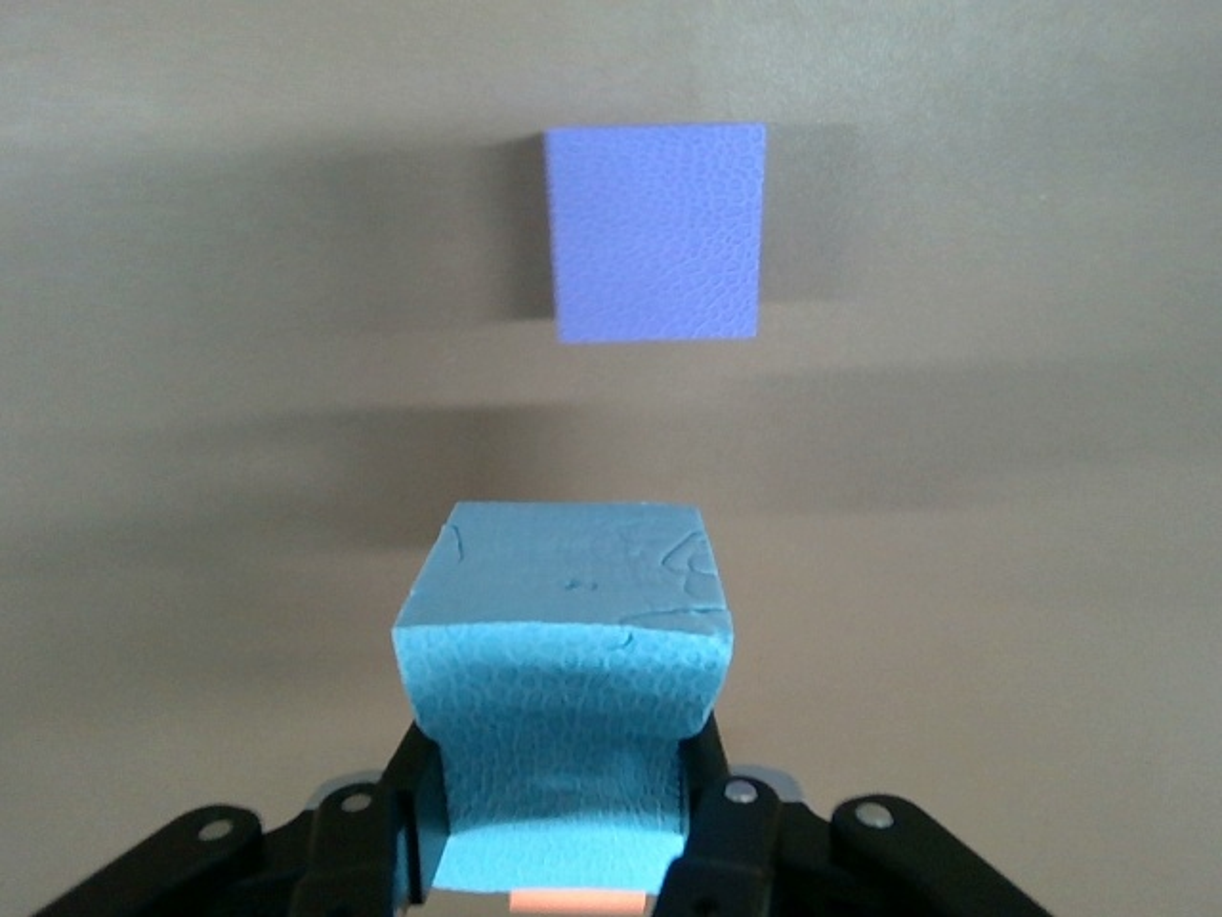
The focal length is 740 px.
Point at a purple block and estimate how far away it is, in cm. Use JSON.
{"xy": [653, 230], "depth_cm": 20.9}
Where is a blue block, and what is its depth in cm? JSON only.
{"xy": [568, 640], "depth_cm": 12.4}
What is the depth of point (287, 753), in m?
0.374
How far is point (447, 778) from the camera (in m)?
0.141
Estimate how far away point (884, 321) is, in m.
0.279
